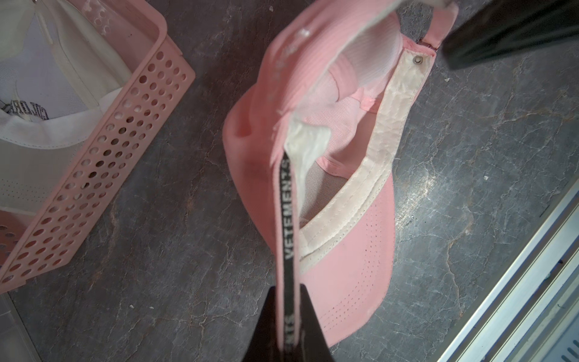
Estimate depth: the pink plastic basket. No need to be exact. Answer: 23 cm
